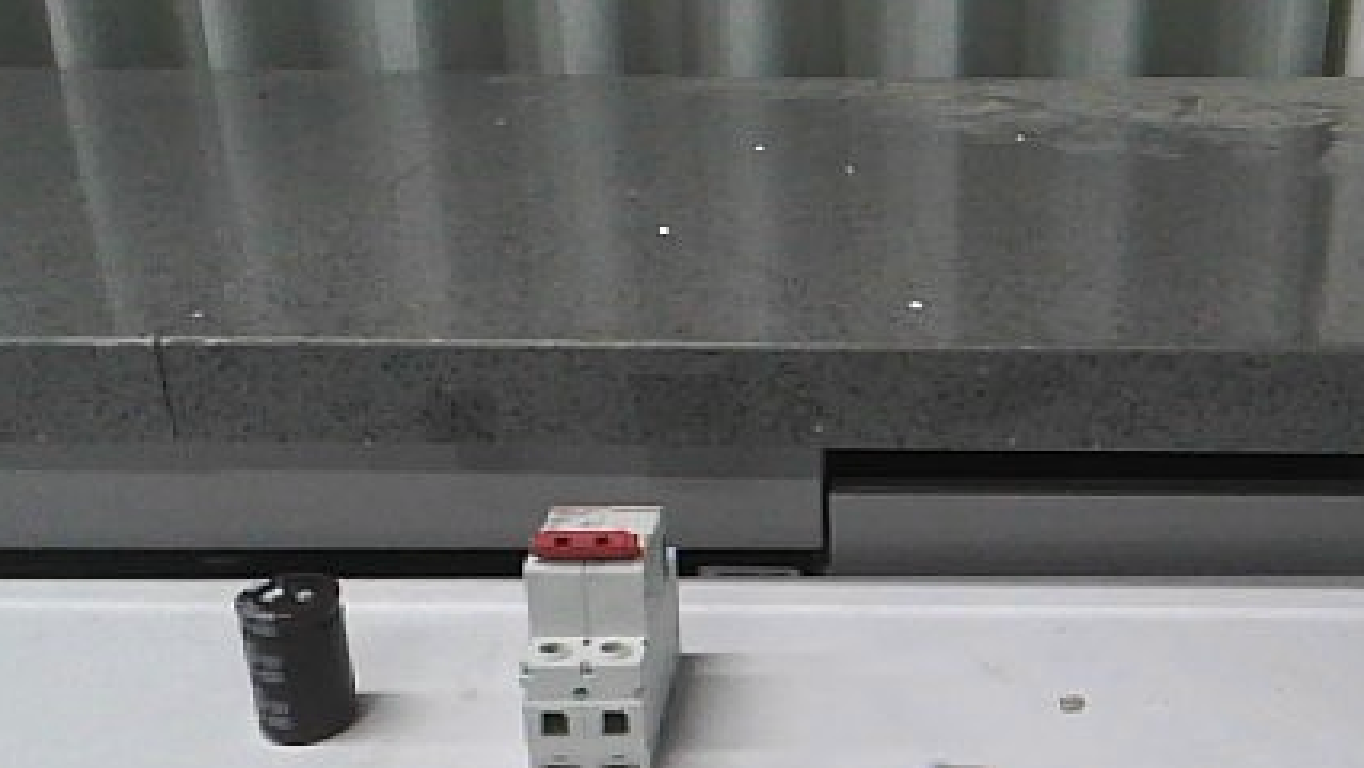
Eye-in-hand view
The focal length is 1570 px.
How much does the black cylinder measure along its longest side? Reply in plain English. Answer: It measures roughly 5 cm.
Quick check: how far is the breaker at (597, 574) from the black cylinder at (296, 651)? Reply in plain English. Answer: They're about 10 cm apart.
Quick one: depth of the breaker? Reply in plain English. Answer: Maybe 46 cm.
